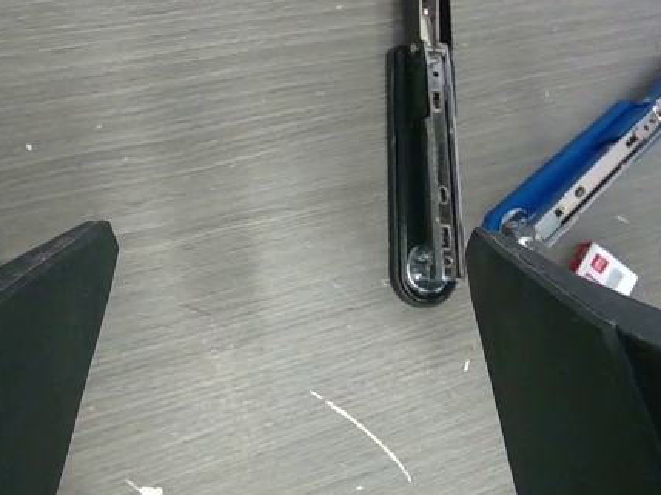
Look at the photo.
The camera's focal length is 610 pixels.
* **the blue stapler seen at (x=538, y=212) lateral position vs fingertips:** right by 6 inches
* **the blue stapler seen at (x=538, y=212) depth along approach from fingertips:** 5 inches
